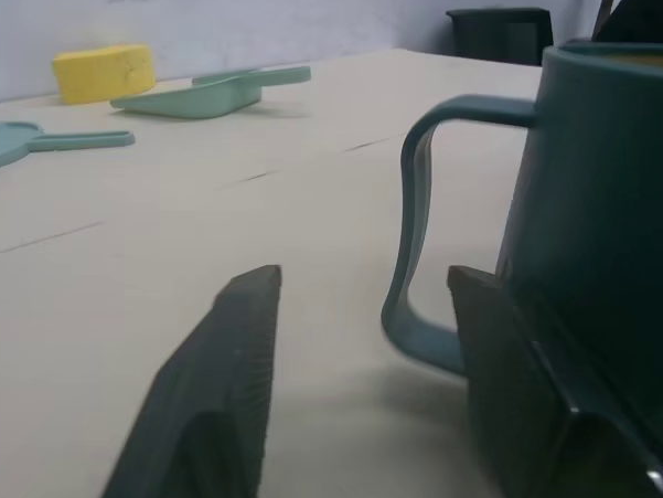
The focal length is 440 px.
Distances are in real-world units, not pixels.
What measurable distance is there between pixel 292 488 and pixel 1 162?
0.337 m

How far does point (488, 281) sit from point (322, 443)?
0.182 ft

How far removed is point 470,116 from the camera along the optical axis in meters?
0.103

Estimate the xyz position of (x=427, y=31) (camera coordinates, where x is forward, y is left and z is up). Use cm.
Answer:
(83.2, -18.4, 41.8)

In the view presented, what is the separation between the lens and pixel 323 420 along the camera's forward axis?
0.363ft

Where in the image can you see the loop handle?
[416, 254]

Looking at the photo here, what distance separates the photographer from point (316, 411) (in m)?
0.113

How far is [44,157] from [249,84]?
0.189 meters

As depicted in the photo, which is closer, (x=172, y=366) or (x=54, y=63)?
(x=172, y=366)

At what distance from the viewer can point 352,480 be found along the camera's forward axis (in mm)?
96

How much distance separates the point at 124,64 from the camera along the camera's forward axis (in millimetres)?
513

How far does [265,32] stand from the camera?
648mm

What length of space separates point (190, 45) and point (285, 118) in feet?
0.932

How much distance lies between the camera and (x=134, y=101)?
425 millimetres

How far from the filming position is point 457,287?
0.105 metres

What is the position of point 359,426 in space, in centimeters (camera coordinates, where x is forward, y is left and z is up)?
(10.9, -0.7, -4.5)

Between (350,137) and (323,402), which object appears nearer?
(323,402)

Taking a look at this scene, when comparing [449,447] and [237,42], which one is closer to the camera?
[449,447]
